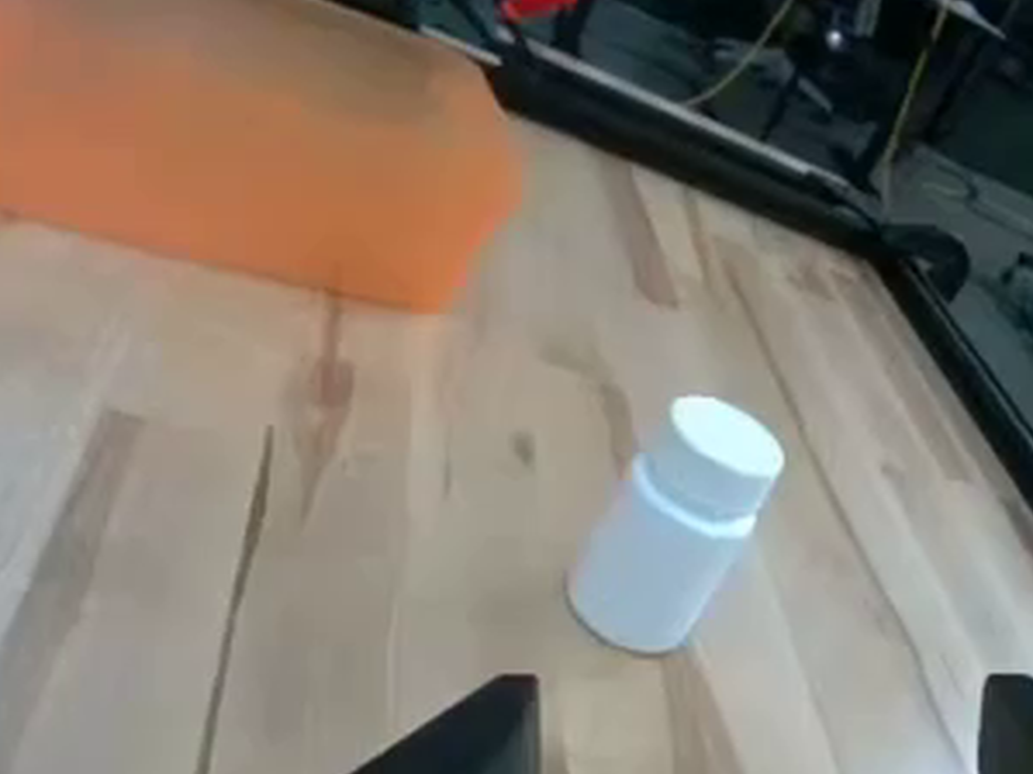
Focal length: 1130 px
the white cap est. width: 0.033 meters
